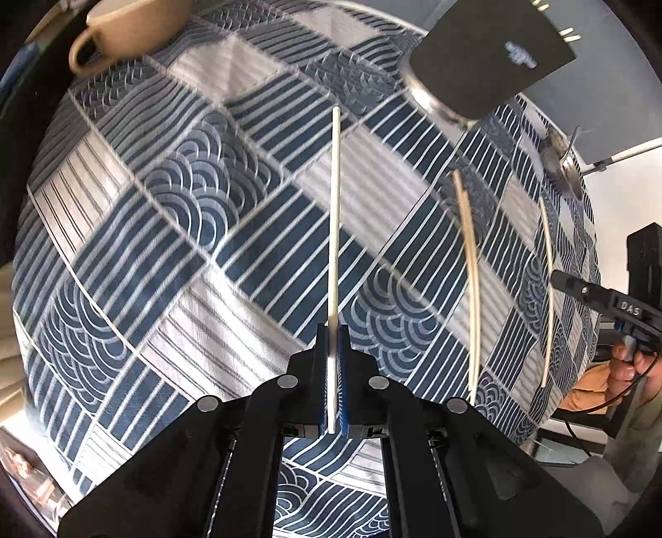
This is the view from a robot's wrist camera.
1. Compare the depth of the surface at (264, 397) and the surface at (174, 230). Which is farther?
the surface at (174, 230)
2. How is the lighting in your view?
Bright enough to see clearly
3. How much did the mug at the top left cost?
I can't tell the mug's price from a photo.
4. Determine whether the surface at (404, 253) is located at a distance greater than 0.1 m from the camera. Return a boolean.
true
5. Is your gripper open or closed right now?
Nearly closed, gripping a stick
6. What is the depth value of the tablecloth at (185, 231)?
approximately 0.113 m
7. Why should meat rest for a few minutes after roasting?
Resting helps the meat hold on to its juices when it is sliced.
